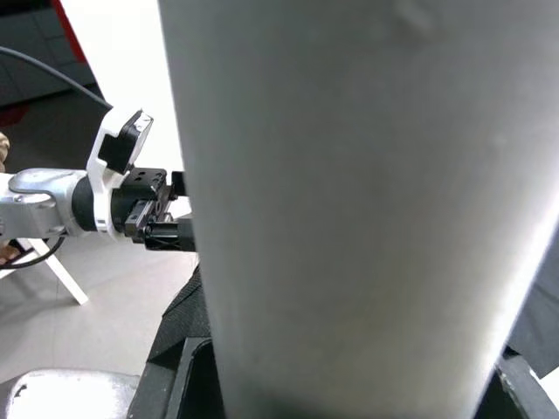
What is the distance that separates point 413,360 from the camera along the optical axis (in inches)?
2.13

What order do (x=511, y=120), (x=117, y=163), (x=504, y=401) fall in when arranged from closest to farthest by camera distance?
(x=511, y=120)
(x=504, y=401)
(x=117, y=163)

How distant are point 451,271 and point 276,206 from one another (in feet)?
0.082

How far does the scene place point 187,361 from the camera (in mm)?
63

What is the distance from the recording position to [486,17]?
0.035 m

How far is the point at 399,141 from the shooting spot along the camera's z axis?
41 mm

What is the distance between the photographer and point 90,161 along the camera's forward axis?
27.3 centimetres

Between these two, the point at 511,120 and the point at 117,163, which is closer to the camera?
the point at 511,120

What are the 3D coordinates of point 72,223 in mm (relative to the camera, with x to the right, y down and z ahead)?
(-179, 16, 302)

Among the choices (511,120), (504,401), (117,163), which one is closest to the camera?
(511,120)

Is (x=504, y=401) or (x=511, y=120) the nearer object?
(x=511, y=120)

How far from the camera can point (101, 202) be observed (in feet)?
0.924

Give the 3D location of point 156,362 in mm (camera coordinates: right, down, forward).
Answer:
(-23, 29, 65)

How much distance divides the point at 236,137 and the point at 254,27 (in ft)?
0.043

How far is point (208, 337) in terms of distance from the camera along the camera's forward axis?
6.6 centimetres

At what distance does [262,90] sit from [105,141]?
0.261 m

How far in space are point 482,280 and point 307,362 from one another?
28 millimetres

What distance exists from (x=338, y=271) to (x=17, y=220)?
1.109ft

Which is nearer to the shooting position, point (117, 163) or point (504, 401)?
point (504, 401)

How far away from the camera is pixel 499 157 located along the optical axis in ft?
0.137

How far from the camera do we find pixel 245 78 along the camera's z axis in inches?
1.66

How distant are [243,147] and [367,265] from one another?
22mm

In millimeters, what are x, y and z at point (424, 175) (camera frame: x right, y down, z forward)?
(17, -4, 42)
